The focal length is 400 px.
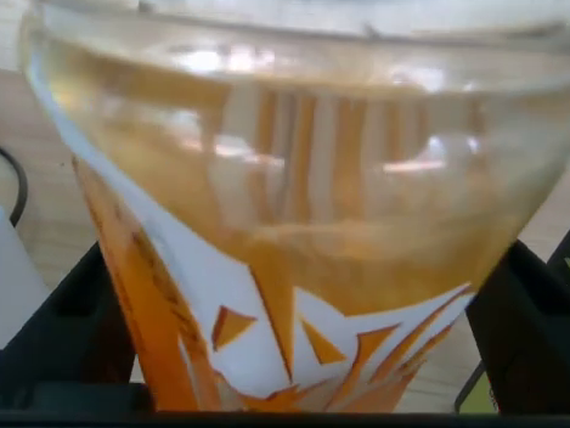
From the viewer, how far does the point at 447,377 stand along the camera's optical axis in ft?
0.589

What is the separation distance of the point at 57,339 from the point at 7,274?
0.328ft

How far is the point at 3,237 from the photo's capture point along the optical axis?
0.142m

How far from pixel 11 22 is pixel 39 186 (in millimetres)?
232

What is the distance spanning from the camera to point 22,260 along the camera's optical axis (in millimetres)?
153

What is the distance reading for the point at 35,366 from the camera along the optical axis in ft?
0.208

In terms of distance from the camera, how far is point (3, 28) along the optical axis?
39.0 cm

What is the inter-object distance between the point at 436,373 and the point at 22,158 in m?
0.310

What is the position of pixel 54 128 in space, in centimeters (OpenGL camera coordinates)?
(-19.4, 7.2, -32.8)

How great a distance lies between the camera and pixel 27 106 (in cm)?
35.5

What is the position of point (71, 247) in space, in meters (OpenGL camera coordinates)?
(-0.125, -0.020, -0.228)

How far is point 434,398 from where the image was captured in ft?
0.562

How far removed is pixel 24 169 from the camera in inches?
11.09

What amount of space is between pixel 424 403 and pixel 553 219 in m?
0.185

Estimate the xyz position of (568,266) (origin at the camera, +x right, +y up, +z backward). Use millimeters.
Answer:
(79, -15, -111)

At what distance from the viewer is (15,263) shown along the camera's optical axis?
0.489ft
